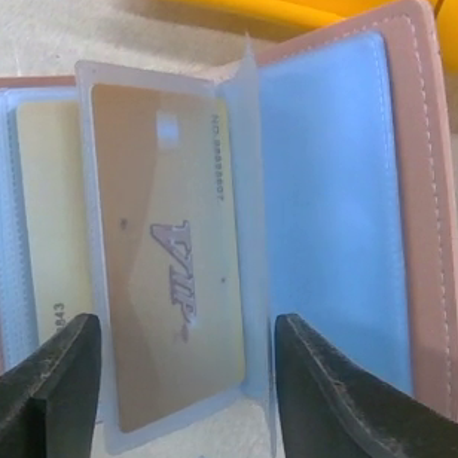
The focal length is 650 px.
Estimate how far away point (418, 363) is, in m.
0.15
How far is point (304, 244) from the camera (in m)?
0.17
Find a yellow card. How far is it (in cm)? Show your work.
Position in the image: (161, 131)
Edges: (157, 92), (181, 410)
Size in the image = sqrt((181 - 157)^2 + (410 - 92)^2) = 319 px
Physical size: about 8.2 cm
Distance = focal length * physical size / size in the image = 650 * 8.2 / 319 = 16.7 cm
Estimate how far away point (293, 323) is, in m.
0.14
